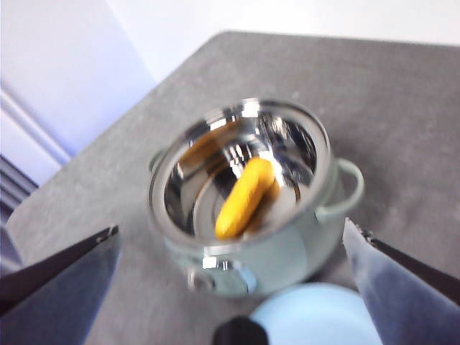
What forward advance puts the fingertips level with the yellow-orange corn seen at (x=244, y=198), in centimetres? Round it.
27 cm
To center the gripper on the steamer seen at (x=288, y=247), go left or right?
Right
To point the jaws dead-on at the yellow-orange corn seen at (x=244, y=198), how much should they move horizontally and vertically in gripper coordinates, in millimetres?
13 mm right, 117 mm down
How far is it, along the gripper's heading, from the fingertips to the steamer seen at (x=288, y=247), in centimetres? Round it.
17 cm
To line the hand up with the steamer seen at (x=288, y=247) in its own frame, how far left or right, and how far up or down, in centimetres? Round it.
6 cm right, 12 cm down
